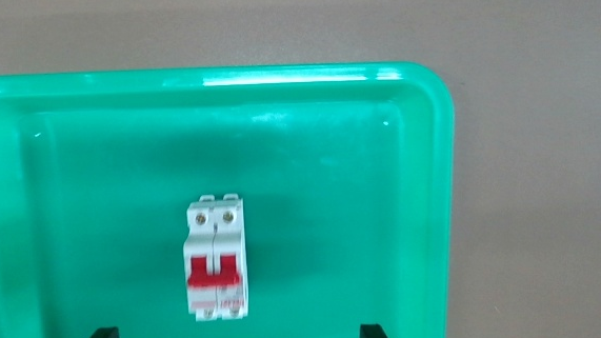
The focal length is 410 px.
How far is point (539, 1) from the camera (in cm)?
29.1
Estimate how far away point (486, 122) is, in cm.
30.4
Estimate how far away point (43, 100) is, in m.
0.271
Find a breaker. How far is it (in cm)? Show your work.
Location: (216, 270)
Edge pixels: (185, 259), (244, 255)
Size in pixels = sqrt((244 - 185)^2 + (259 - 255)^2) = 59 px
True size ≈ 3.6 cm
Distance from the camera = focal length * true size / size in pixels = 410 * 3.6 / 59 = 25.0 cm
